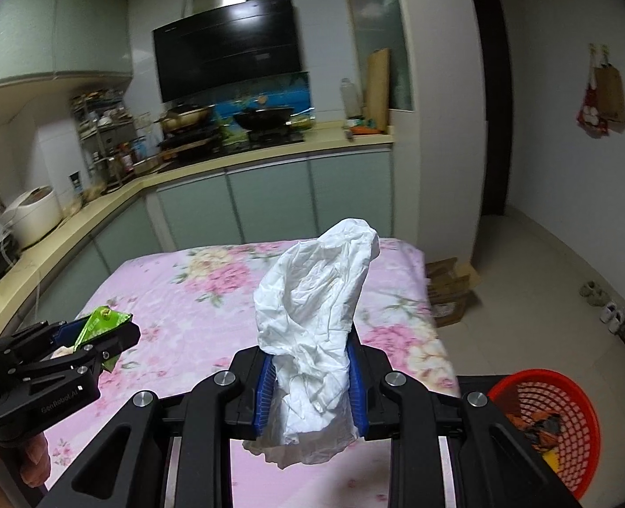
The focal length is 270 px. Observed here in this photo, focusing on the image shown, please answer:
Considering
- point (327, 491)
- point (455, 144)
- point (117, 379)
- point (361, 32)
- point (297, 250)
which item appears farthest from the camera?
point (361, 32)

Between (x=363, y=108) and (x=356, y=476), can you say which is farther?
(x=363, y=108)

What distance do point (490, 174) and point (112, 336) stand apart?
2.442 metres

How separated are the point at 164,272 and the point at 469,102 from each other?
1114 mm

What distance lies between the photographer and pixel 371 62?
3.441 ft

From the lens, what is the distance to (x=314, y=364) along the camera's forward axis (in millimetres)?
92

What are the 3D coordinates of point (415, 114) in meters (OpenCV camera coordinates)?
(0.369, -0.502, 0.836)

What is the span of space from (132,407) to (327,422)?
0.206 feet

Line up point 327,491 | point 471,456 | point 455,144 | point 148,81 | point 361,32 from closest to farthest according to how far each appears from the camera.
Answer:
point 471,456
point 327,491
point 455,144
point 361,32
point 148,81

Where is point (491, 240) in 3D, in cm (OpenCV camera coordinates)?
(130.5, -11.1, 167.0)

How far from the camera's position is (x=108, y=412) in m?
0.238

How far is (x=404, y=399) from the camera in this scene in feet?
0.216

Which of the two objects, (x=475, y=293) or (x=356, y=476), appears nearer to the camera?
(x=356, y=476)

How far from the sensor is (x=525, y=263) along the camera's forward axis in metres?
1.398

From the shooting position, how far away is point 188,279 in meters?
0.472

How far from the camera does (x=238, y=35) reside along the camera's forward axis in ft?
3.648

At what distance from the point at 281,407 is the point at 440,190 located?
1061 millimetres

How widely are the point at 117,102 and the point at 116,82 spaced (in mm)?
138

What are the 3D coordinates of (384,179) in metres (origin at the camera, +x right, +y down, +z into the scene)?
(0.333, -0.350, 1.206)

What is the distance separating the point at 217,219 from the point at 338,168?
60.5 cm

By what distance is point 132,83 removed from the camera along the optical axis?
47.72 inches

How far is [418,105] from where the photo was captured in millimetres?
795

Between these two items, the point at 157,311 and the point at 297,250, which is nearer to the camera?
the point at 297,250
